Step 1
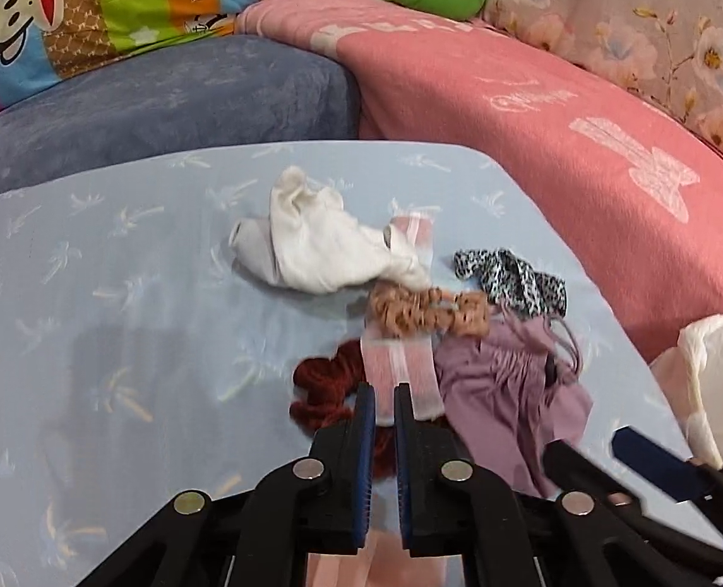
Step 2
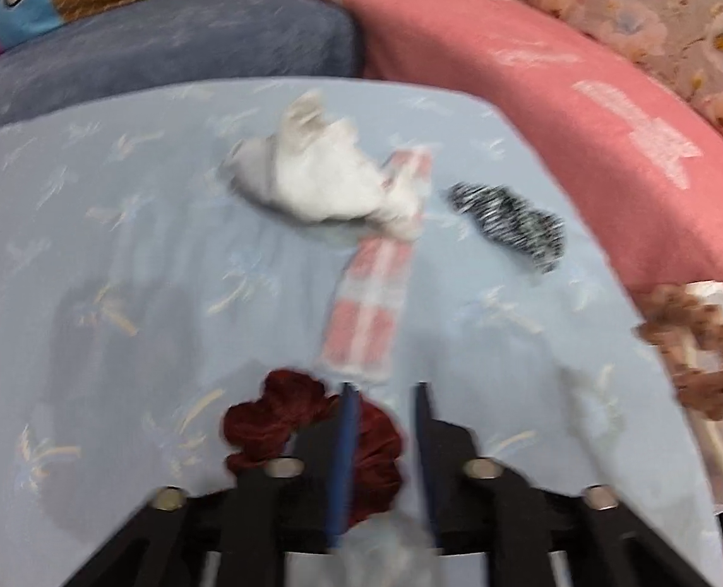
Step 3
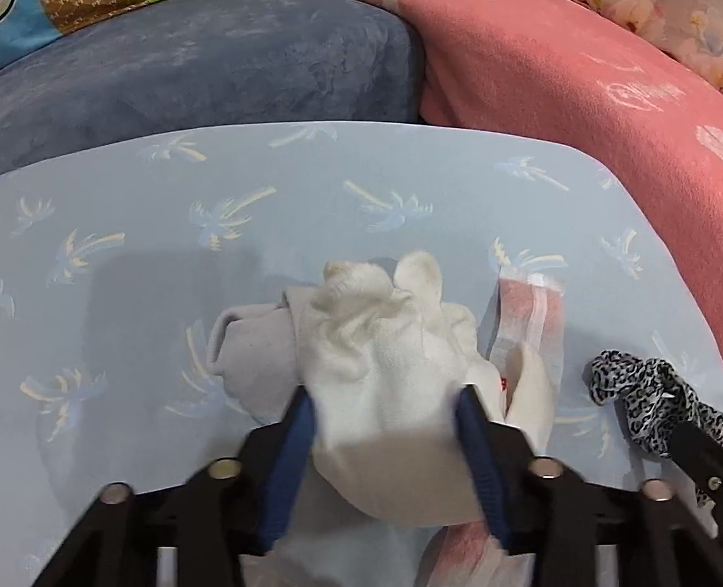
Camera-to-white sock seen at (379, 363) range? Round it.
11 centimeters
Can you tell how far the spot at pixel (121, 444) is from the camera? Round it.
13 centimeters
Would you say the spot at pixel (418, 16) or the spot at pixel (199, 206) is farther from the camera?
the spot at pixel (418, 16)
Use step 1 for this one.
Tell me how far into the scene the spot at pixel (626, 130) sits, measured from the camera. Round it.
52 centimeters
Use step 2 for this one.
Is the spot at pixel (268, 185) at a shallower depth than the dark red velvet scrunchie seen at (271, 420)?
nope
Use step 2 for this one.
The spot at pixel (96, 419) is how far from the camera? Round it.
16 centimeters
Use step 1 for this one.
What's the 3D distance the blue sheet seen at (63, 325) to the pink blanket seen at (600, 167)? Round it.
57 centimeters
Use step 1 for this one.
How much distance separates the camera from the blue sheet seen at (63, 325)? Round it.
22 centimeters
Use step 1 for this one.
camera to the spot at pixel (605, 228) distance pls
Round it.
40 centimeters
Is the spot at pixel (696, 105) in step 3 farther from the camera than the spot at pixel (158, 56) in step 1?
nope
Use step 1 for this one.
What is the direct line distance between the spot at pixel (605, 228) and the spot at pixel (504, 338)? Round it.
31 centimeters
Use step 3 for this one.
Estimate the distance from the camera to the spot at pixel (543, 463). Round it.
7 centimeters
